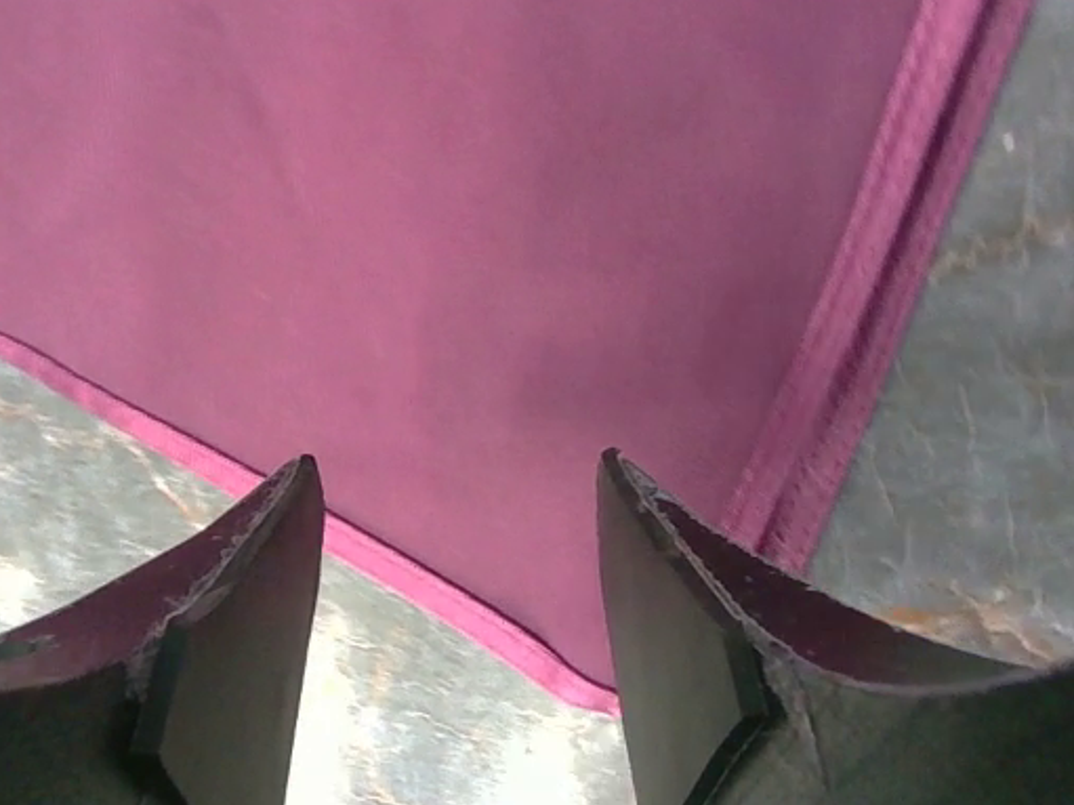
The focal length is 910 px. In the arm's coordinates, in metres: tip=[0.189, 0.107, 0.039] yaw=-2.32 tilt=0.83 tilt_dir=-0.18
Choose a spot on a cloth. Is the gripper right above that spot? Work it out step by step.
Cloth: pixel (425, 173)
Where the gripper would land: (547, 429)
Gap right in the picture: about -0.028 m
Gap up in the picture: about 0.049 m
Picture right, in the arm's axes = (cos(yaw), sin(yaw)) = (cos(-2.32), sin(-2.32)) = (-0.681, -0.732)
Picture up, in the arm's axes = (-sin(yaw), cos(yaw)) = (0.732, -0.681)
Move = gap right * picture right + gap up * picture up = -0.028 * (-0.681, -0.732) + 0.049 * (0.732, -0.681) = (0.055, -0.013) m
Target = tip + move = (0.189, 0.107) + (0.055, -0.013) = (0.244, 0.094) m
Length of the move = sqrt(0.055^2 + (-0.013)^2) = 0.057 m
Lined up (within 0.02 m)? 0.057 >= 0.02, so no
